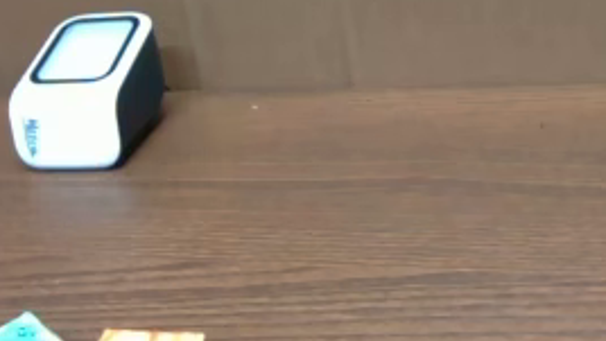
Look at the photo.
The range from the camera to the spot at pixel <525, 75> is 0.604 metres.
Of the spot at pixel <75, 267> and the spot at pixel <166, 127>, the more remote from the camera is the spot at pixel <166, 127>.
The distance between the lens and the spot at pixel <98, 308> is 0.431 metres.
